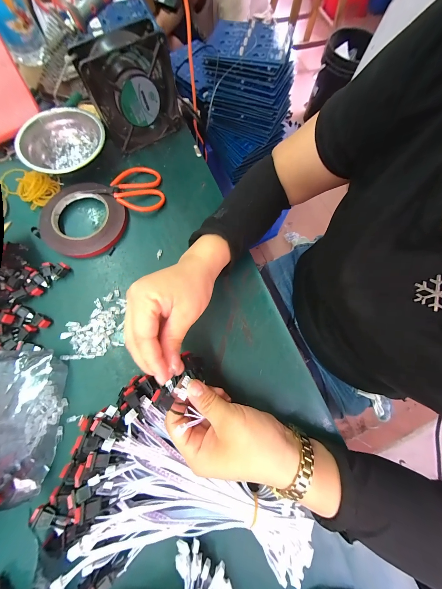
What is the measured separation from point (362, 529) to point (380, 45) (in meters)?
1.742

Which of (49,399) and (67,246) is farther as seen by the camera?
(67,246)

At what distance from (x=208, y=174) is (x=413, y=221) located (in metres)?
0.297

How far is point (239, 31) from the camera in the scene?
20.80 inches

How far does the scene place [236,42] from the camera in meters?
0.514

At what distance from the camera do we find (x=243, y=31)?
530 millimetres

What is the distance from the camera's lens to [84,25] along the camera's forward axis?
294 millimetres

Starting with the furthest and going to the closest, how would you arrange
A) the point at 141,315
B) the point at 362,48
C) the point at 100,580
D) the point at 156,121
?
the point at 362,48, the point at 156,121, the point at 100,580, the point at 141,315

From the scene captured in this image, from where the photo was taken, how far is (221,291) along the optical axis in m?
0.294

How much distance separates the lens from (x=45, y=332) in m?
0.272

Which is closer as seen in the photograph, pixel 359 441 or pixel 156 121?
pixel 156 121

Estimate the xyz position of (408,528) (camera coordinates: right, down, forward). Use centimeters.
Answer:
(16.2, 20.1, 17.9)

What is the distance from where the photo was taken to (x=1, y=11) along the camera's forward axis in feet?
1.146

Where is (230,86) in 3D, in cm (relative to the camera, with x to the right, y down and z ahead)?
(2.6, -54.2, 54.2)

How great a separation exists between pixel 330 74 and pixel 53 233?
184.0cm

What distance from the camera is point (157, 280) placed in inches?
7.05

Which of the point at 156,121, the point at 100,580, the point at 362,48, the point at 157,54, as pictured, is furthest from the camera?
the point at 362,48

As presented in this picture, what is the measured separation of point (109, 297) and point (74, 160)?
0.835ft

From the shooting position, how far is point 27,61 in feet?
1.387

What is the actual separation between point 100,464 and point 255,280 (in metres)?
0.260

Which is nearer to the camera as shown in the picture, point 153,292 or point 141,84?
point 153,292

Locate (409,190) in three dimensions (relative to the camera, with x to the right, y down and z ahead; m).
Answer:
(0.139, -0.077, 0.153)

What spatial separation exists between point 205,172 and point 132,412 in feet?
1.193
